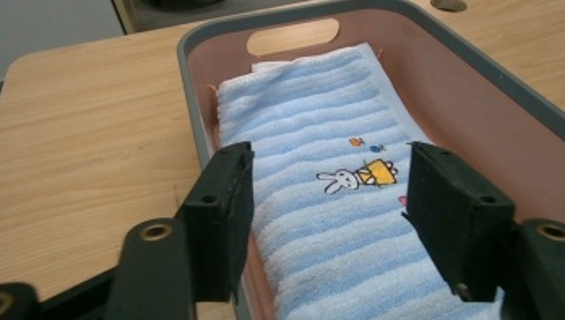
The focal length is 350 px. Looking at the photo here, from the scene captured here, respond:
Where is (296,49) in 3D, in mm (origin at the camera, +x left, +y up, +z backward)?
(-12, 98, -310)

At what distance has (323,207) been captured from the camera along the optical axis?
0.756 ft

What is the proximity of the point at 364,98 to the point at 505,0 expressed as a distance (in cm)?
34.1

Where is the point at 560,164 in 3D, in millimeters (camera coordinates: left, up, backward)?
(-156, -3, -191)

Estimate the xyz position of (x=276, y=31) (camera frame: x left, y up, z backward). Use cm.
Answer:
(0.5, 11.4, -30.9)

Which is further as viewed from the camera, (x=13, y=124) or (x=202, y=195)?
(x=13, y=124)

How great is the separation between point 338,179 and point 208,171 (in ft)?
0.556

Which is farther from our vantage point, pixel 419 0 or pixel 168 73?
pixel 419 0

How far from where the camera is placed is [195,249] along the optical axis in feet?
0.244

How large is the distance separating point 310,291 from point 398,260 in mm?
55

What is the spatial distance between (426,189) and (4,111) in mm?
410

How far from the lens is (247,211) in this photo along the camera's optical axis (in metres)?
0.094

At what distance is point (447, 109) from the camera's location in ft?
0.879

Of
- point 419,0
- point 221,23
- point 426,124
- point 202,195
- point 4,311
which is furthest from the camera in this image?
point 419,0

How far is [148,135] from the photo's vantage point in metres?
0.320

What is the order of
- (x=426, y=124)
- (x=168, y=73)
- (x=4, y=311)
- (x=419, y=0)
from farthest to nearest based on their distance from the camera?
(x=419, y=0)
(x=168, y=73)
(x=426, y=124)
(x=4, y=311)

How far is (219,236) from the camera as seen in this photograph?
2.88 inches

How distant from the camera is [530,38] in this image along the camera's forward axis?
1.339 feet

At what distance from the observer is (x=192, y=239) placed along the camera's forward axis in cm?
7.4

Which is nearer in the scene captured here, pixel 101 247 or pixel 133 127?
pixel 101 247

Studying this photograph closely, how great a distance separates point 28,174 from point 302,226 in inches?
9.27

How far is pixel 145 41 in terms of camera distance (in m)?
0.432

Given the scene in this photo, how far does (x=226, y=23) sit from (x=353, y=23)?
111 mm
